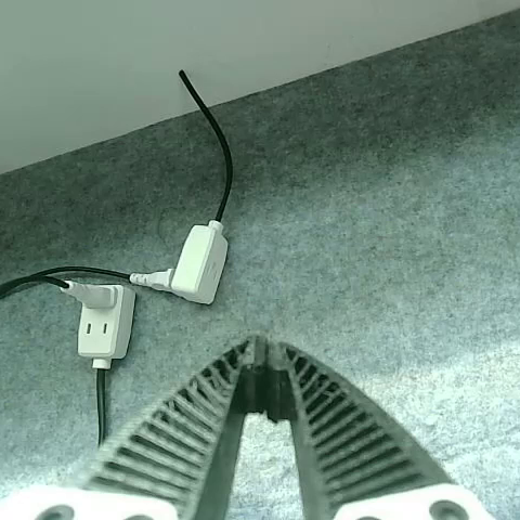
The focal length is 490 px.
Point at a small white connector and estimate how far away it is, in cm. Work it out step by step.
Location: (108, 303)
Edges: (93, 367), (98, 285)
Size in the image = sqrt((98 - 93)^2 + (367 - 285)^2) = 82 px
Physical size: about 5.6 cm
Depth = focal length * physical size / size in the image = 490 * 5.6 / 82 = 33.5 cm
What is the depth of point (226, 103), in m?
0.410
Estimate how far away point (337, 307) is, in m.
0.328
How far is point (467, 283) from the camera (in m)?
0.320
